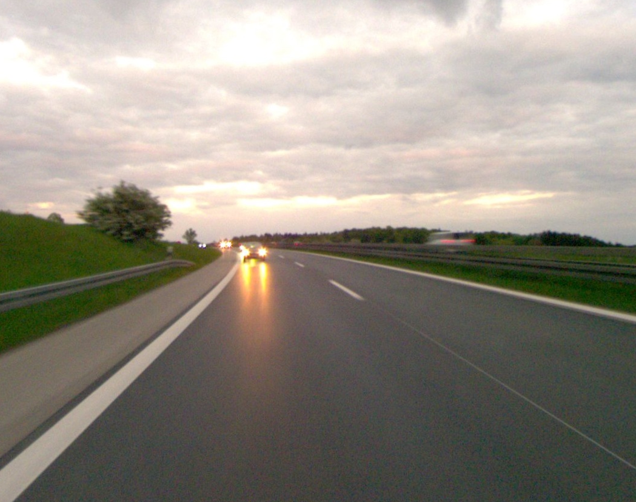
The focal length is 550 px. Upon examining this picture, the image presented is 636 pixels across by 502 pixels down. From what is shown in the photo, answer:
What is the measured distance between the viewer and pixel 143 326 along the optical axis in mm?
10696

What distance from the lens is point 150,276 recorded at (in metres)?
21.0

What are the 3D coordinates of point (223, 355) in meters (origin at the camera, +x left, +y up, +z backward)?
(1.40, -1.52, -7.95)

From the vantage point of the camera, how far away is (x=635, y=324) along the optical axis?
9.77 meters

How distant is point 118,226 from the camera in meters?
36.8

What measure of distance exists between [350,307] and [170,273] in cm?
1294

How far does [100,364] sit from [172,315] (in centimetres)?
482

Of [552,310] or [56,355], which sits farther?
[552,310]

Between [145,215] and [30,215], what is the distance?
10.2m

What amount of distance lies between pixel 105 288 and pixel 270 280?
357 inches

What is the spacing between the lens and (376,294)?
15.9 metres

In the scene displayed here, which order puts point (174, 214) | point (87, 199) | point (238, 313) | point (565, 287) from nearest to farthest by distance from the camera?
point (238, 313)
point (565, 287)
point (87, 199)
point (174, 214)

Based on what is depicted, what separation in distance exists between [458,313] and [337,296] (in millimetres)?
4634

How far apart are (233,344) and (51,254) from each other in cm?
1617

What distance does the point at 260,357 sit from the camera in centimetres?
778

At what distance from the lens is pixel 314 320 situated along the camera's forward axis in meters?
11.1

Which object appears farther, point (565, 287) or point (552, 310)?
point (565, 287)

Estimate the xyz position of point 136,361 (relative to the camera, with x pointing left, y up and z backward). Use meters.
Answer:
(2.61, -1.56, -7.70)

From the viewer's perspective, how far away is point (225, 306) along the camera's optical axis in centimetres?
1374

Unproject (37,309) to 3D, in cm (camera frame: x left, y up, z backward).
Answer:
(515, -106, -977)

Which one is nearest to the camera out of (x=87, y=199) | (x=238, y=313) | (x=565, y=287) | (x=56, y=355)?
(x=56, y=355)

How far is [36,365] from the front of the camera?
24.2 ft
